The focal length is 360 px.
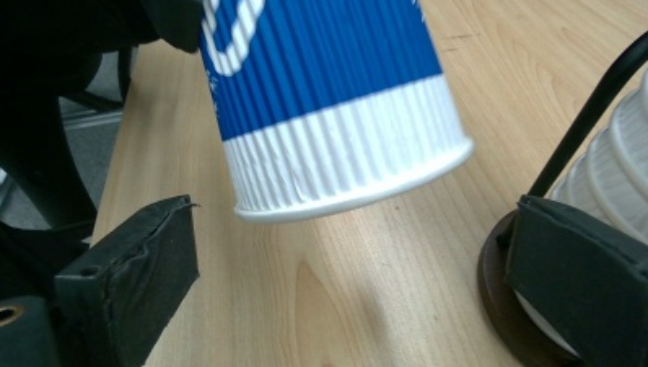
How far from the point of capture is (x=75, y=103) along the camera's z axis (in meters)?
1.260

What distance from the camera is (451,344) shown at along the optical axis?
0.559ft

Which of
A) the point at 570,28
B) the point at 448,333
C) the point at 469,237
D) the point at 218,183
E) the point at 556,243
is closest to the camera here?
the point at 556,243

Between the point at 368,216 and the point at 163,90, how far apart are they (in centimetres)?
22.3

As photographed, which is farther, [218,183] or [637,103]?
[218,183]

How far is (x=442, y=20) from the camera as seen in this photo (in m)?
0.368

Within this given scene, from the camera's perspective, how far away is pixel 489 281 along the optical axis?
7.05 inches

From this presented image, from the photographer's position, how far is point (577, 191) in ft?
0.427

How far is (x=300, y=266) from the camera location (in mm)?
200

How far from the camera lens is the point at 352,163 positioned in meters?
0.082

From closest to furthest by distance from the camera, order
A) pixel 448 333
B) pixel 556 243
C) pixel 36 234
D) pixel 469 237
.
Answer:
pixel 556 243 → pixel 448 333 → pixel 469 237 → pixel 36 234

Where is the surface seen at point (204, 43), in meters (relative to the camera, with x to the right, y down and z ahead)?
(-0.031, -0.036, 0.091)

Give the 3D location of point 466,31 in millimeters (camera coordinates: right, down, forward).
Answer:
(140, -149, 350)

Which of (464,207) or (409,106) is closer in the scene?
(409,106)

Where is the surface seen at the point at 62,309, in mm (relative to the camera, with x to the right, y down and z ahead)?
(-41, 20, 55)

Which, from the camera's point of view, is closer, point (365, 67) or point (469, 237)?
point (365, 67)

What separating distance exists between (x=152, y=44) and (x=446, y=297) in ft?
1.208

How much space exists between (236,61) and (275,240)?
0.468ft

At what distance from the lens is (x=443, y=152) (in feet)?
0.284

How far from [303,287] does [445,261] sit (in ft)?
0.263

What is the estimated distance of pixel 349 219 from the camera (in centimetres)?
21.9

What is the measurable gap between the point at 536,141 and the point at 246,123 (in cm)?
23.8
